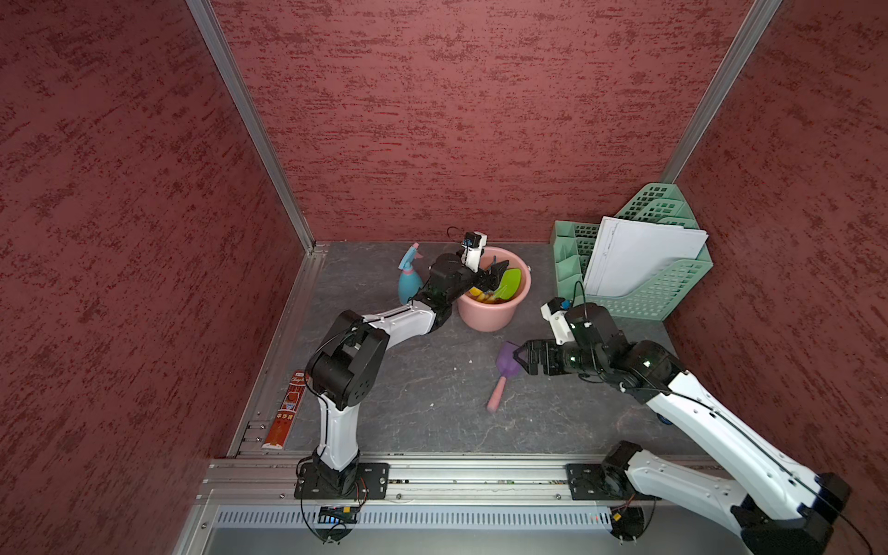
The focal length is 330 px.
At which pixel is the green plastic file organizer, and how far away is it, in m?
(643, 263), 0.933 m
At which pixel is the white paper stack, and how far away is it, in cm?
(621, 255), 92.5 cm
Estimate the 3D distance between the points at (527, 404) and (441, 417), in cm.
22.6
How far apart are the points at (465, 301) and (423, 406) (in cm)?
29.3
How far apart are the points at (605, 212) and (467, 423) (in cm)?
83.0
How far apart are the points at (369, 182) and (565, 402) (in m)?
0.862
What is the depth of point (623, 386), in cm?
49.3
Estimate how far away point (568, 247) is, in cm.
116.7
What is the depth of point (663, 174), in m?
1.028
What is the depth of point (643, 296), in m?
0.956
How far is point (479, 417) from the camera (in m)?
0.850
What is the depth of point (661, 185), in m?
1.027
